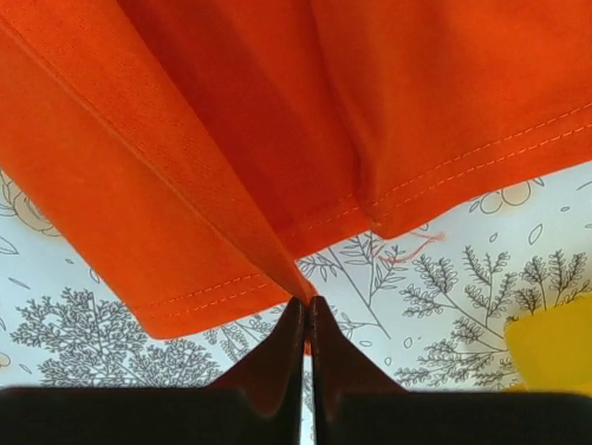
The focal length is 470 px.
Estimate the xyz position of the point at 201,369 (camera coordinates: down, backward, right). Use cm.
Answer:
(7.2, -22.7, -4.6)

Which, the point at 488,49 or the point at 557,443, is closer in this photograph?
the point at 557,443

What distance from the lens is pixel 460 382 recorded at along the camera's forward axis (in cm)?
23.9

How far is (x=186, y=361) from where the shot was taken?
0.223m

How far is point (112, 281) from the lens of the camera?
7.26 inches

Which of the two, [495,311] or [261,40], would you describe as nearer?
[261,40]

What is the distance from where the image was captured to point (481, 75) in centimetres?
14.9

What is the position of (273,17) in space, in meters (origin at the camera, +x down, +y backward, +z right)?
(-0.061, -0.140, -0.007)

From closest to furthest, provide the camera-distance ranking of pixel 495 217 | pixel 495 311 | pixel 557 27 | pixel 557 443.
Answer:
pixel 557 443
pixel 557 27
pixel 495 217
pixel 495 311

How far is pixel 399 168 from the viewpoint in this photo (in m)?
0.161

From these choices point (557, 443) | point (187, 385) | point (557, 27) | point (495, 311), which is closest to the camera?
point (557, 443)

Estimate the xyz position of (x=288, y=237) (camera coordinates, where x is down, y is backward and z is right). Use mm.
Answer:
(6, -178, -3)

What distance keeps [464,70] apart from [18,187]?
0.527ft

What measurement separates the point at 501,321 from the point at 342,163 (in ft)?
0.381

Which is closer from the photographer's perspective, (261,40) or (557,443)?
(557,443)

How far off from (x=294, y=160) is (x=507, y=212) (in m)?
0.088

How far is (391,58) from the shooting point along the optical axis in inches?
5.68

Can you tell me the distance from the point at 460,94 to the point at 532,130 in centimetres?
2.9

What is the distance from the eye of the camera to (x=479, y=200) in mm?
178

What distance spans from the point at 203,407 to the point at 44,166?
151 mm

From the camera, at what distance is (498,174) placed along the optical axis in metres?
0.162

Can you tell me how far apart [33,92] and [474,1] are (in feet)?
0.446

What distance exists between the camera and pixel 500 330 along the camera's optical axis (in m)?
0.218
